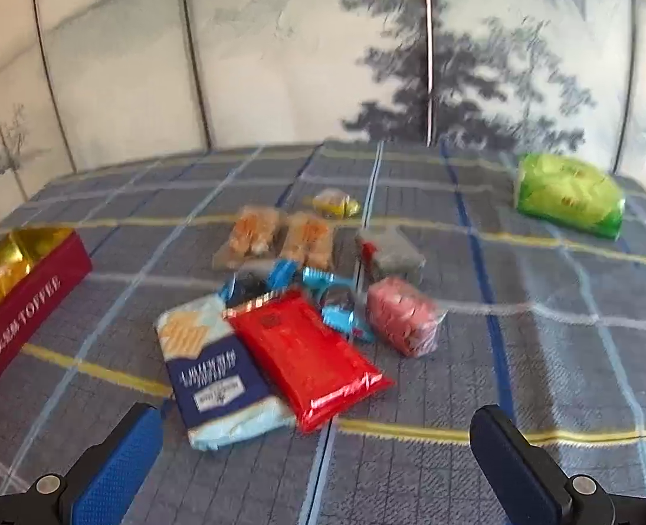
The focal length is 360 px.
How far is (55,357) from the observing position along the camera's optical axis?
24.2cm

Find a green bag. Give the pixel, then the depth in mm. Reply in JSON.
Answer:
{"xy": [571, 196], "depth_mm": 328}

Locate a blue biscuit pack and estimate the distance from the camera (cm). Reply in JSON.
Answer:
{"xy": [217, 379], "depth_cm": 20.2}

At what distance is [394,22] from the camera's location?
22.67 inches

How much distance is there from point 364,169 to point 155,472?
440 millimetres

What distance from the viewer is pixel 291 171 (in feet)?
1.663

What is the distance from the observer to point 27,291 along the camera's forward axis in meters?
0.260

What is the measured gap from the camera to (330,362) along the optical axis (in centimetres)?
21.0

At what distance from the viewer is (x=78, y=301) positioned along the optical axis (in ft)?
0.999

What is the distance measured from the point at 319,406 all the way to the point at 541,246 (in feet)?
0.899

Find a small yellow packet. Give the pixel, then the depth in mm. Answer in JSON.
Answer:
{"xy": [336, 204], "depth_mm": 355}

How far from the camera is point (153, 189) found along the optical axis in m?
0.517

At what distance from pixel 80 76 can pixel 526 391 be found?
3.648 feet

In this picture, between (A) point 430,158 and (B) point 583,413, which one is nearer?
(B) point 583,413

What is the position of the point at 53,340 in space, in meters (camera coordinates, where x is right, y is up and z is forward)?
(-0.247, -0.065, 0.260)

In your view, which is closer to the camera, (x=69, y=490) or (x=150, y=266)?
(x=69, y=490)

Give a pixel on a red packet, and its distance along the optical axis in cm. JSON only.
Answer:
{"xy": [308, 361], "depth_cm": 20.9}

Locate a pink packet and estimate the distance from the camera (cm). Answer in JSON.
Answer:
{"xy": [403, 317], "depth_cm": 21.7}

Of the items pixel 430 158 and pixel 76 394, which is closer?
pixel 76 394

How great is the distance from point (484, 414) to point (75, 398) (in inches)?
10.42

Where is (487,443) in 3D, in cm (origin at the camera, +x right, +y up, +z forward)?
(4.6, -4.9, 8.4)

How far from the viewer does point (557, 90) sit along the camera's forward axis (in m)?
0.590
